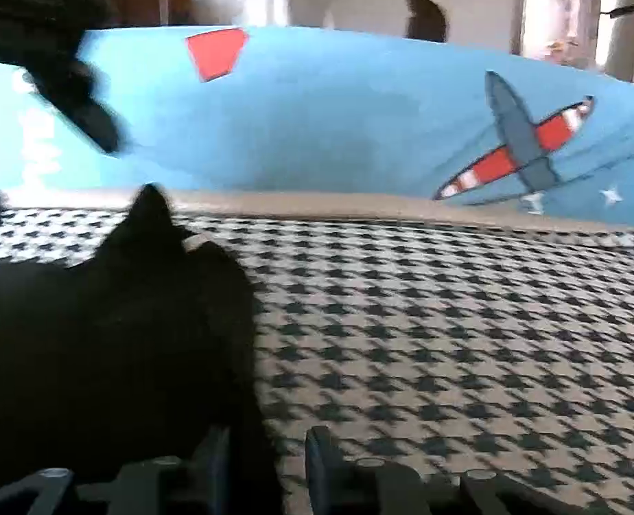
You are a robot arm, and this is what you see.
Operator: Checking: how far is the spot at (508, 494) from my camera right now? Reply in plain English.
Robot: The spot at (508, 494) sits about 7.8 cm away.
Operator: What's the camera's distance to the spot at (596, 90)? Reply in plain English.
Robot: 48.6 cm from the camera.
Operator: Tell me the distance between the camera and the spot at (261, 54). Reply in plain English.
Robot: Somewhere near 47.2 cm.
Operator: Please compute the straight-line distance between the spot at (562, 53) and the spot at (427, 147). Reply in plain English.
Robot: About 408.4 cm.
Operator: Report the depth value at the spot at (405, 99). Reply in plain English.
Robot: The depth is 48.2 cm.
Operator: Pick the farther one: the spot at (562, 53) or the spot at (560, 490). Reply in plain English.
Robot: That would be the spot at (562, 53).
